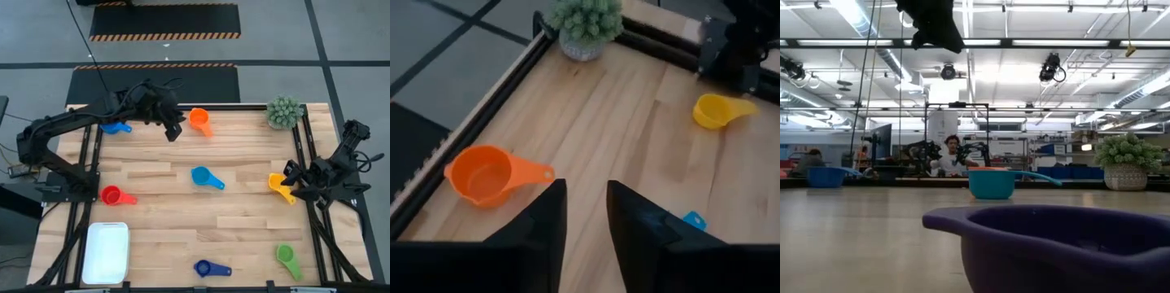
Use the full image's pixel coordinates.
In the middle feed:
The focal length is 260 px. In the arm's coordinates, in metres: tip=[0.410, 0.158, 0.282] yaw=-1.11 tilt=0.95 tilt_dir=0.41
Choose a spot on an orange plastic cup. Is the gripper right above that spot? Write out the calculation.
Orange plastic cup: at (486, 174)
Going straight down, the gripper lands at: (562, 284)
Gap right in the image ~ -0.120 m
Gap up in the image ~ 0.150 m
Image right, in the arm's axes = (cos(yaw), sin(yaw)) = (cos(-1.11), sin(-1.11)) = (0.445, -0.896)
Image up, in the arm's axes = (-sin(yaw), cos(yaw)) = (0.896, 0.445)
Move = gap right * image right + gap up * image up = -0.120 * (0.445, -0.896) + 0.150 * (0.896, 0.445) = (0.081, 0.174) m
Target = tip + move = (0.410, 0.158) + (0.081, 0.174) = (0.491, 0.332) m
Distance to move = sqrt(0.081**2 + 0.174**2) = 0.192 m
Lined up (within 0.02 m)? 0.192 >= 0.02, so no
